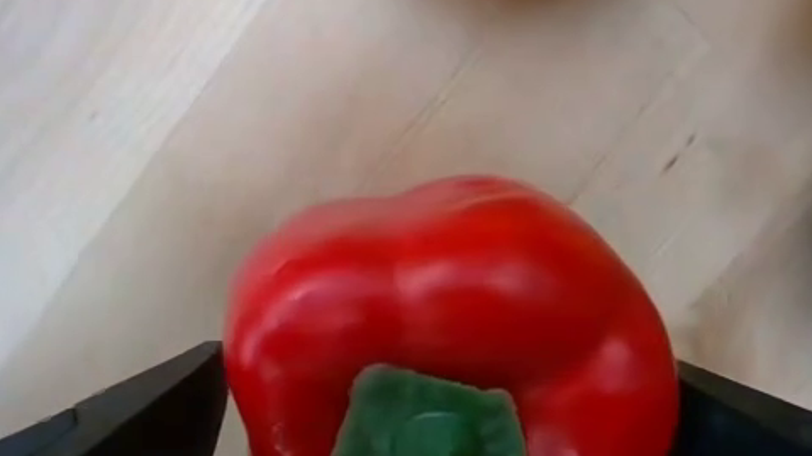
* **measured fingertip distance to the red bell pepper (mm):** 25
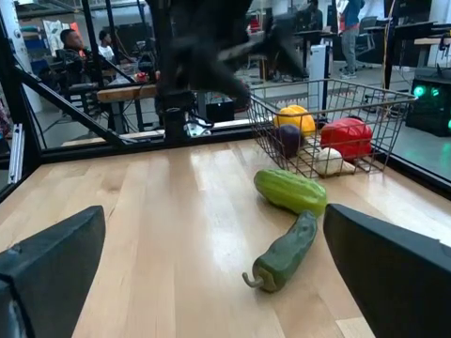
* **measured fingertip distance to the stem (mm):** 226
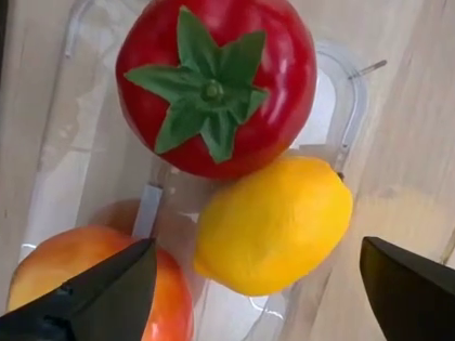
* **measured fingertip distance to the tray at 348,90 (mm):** 101
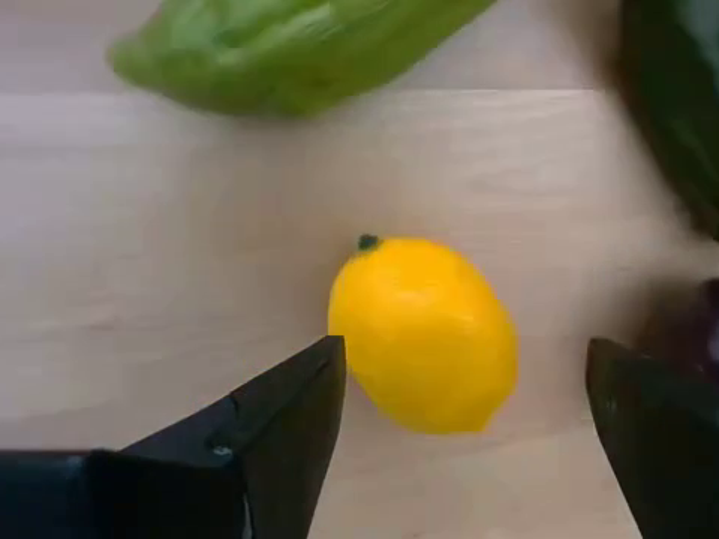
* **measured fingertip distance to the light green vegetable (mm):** 76
